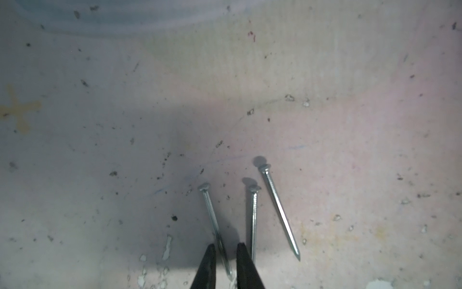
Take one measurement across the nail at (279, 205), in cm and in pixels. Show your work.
True size ≈ 5.6 cm
Edges: (263, 164), (299, 252)
Apparent size = sqrt((299 - 263)^2 + (252 - 164)^2) = 95 px
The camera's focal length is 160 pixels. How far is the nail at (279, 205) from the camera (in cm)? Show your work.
Distance from the camera = focal length * true size / apparent size = 160 * 5.6 / 95 = 9.4 cm
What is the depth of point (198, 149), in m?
0.087
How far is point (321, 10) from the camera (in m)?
0.077
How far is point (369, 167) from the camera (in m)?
0.089
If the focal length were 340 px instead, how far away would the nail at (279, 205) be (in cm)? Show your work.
Distance from the camera = focal length * true size / apparent size = 340 * 5.6 / 95 = 20.0 cm
